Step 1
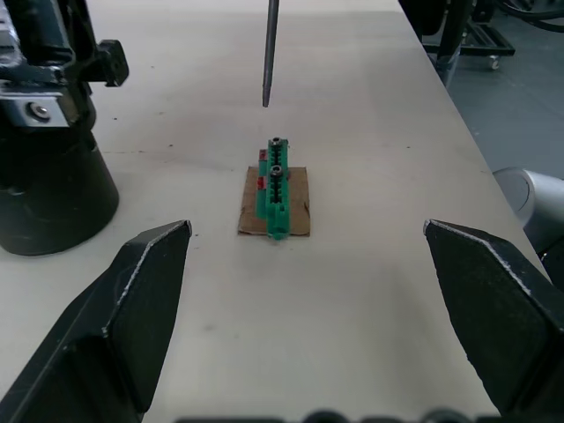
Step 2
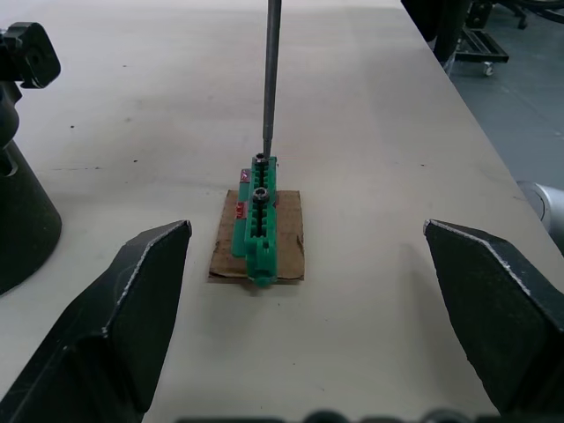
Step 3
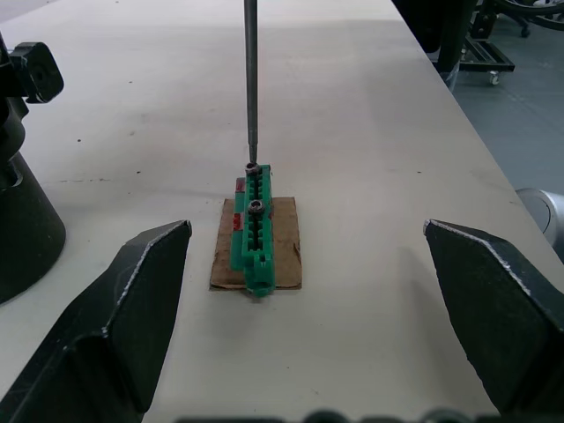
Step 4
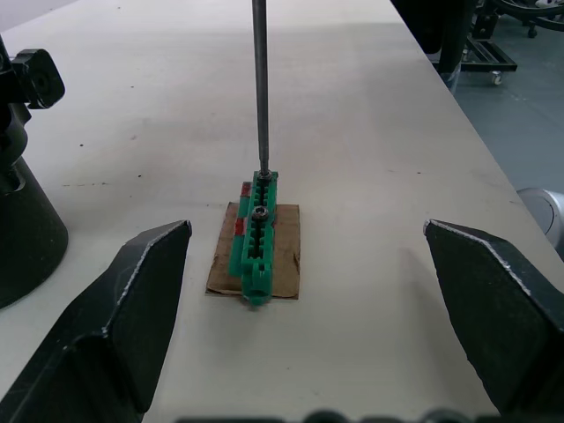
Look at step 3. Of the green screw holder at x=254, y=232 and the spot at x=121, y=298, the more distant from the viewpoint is the green screw holder at x=254, y=232.
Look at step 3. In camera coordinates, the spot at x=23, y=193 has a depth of 10.1 centimetres.
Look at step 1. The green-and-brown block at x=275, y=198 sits 13.7 centimetres from the camera.
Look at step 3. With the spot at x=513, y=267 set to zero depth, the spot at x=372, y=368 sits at 2.1 centimetres.
